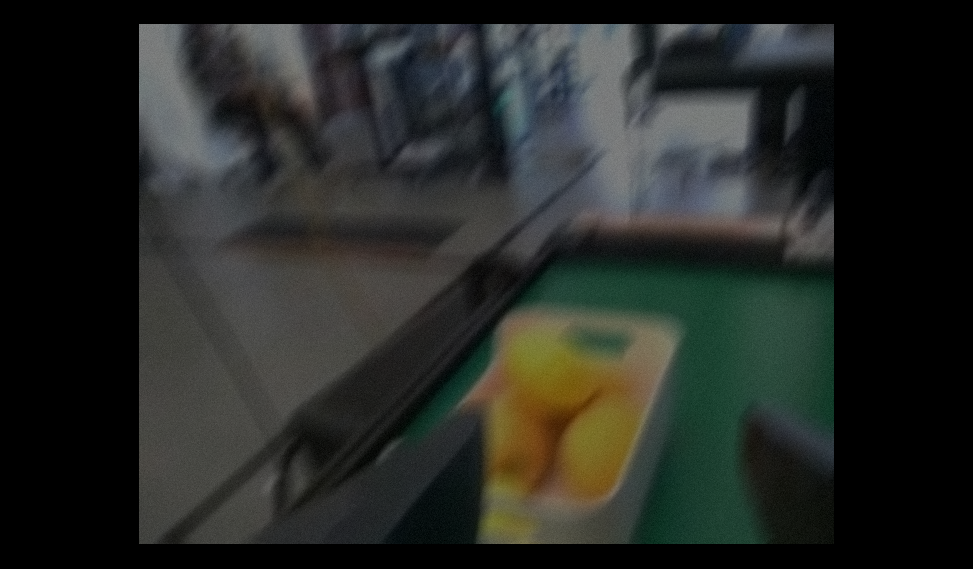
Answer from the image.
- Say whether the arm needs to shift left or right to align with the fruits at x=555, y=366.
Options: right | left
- left
